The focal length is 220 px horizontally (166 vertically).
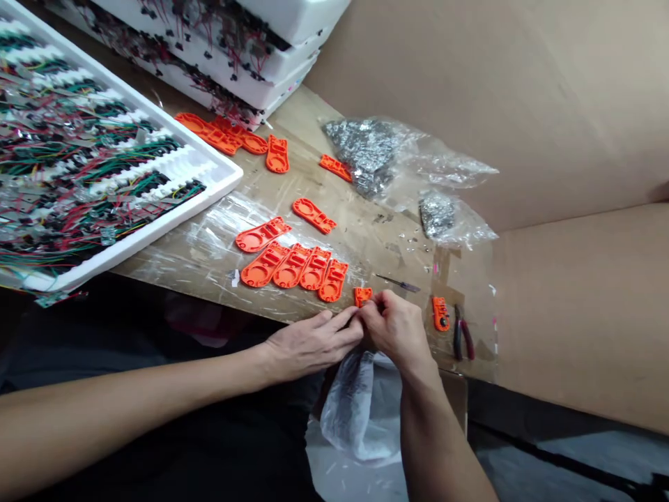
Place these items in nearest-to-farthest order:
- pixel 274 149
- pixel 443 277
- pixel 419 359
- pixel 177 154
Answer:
pixel 177 154
pixel 419 359
pixel 274 149
pixel 443 277

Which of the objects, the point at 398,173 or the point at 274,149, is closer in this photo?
the point at 274,149

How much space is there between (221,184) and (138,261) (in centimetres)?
14.9

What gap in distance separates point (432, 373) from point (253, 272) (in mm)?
286

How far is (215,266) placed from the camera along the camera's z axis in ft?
0.854

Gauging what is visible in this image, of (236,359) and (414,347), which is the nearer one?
(236,359)

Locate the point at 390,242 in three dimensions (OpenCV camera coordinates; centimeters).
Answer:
(11.7, -2.4, 49.0)

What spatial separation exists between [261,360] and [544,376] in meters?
0.663

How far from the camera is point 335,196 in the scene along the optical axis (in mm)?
427

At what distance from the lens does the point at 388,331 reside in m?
0.306

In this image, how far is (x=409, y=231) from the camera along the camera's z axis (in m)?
0.542

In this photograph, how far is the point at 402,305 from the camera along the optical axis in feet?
1.058

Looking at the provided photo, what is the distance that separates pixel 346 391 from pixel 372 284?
1.322ft

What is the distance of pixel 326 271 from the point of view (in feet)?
1.161

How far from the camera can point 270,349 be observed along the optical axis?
269mm

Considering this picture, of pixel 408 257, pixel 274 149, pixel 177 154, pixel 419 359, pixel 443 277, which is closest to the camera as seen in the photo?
pixel 177 154

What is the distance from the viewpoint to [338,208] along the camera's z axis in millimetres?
422

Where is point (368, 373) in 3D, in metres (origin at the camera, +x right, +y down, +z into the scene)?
(0.082, 0.403, 0.558)

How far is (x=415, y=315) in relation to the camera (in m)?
0.322

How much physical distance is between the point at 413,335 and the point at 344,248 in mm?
200

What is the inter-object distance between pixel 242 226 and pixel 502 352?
752 millimetres

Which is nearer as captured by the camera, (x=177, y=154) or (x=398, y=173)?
(x=177, y=154)

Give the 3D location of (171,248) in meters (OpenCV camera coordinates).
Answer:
(-0.192, -0.004, 0.237)
